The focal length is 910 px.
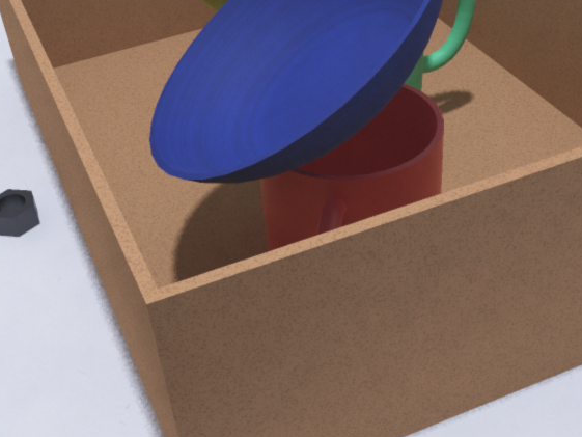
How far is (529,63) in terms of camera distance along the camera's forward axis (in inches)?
22.77

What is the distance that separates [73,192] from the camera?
470mm

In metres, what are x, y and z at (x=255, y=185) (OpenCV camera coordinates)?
(-0.020, -0.019, 0.527)

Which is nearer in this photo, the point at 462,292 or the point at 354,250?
the point at 354,250

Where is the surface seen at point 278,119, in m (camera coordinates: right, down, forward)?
(-0.006, -0.045, 0.420)

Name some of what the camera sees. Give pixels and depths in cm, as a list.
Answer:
- bowl [302,54]: 44.5 cm
- nut [12,213]: 50.5 cm

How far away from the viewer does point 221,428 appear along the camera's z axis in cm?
33.4

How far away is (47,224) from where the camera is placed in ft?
1.696

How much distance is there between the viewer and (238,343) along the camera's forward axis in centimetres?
31.2

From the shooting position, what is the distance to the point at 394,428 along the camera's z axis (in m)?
0.379

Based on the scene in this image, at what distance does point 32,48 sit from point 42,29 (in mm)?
221

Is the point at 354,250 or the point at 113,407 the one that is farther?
the point at 113,407

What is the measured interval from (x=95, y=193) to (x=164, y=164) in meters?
0.057

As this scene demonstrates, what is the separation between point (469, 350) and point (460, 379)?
0.016m

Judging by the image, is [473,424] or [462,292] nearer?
[462,292]

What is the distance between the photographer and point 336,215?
1.283 ft

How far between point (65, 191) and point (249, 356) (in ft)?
0.842

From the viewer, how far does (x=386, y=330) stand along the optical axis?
34.0 cm
